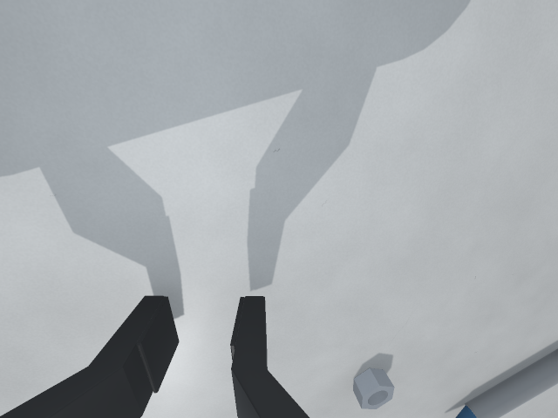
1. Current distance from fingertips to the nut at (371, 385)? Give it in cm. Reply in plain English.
About 10.5 centimeters from the nut at (371, 385).
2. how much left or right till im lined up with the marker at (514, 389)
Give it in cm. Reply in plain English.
It comes to 19.5 centimeters right.
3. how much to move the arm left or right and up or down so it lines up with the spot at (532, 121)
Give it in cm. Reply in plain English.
Roughly 12.7 centimeters right and 6.6 centimeters up.
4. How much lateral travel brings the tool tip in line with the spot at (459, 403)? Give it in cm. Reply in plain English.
Something like 16.3 centimeters right.
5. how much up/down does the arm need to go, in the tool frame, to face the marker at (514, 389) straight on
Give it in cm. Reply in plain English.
It's 11.7 centimeters down.
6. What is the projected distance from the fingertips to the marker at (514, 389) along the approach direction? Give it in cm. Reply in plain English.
4.5 centimeters.
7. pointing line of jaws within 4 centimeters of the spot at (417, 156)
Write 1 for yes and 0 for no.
0
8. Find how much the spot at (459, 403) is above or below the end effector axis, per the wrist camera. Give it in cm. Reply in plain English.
Should be 13.7 centimeters down.
